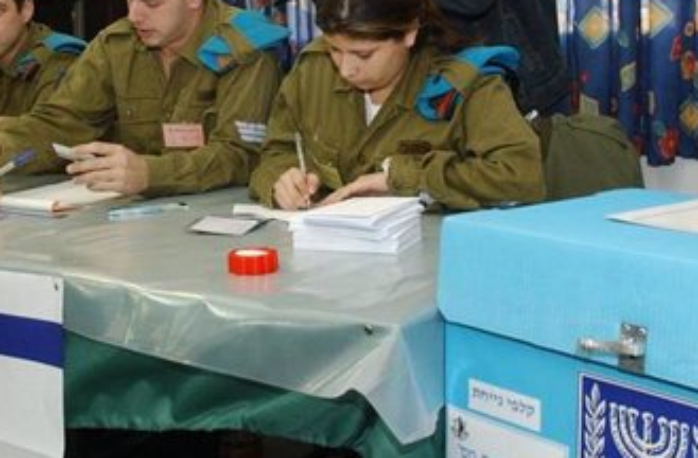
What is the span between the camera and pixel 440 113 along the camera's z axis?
1.73 metres

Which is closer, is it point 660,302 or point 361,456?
point 660,302

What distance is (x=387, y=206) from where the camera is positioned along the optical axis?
1384mm

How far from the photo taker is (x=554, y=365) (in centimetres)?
98

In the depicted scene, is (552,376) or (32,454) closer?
(552,376)

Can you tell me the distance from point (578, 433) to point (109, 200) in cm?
111

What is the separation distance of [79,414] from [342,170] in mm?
689

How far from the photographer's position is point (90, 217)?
66.9 inches

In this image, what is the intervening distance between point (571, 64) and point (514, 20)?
22.5 inches

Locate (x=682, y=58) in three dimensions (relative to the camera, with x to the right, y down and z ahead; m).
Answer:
(0.77, -0.40, 2.44)

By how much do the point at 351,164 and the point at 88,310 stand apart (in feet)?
2.22

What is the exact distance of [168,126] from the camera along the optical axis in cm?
211

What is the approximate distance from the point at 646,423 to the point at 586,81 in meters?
1.75

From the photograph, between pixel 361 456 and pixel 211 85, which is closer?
pixel 361 456

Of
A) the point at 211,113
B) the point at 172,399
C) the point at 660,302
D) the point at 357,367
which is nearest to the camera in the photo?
the point at 660,302

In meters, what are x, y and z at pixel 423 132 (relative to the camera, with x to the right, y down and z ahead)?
(0.12, -0.16, 1.76)

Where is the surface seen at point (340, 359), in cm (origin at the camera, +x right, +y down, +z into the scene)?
(-1, 13, 106)

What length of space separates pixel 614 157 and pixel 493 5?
41 centimetres

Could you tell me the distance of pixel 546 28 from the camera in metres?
2.07

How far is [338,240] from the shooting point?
4.46ft

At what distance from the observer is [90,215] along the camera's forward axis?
1.72 meters

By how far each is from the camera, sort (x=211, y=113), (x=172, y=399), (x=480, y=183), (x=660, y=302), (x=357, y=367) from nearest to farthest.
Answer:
(x=660, y=302) → (x=357, y=367) → (x=172, y=399) → (x=480, y=183) → (x=211, y=113)

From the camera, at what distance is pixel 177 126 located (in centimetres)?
210
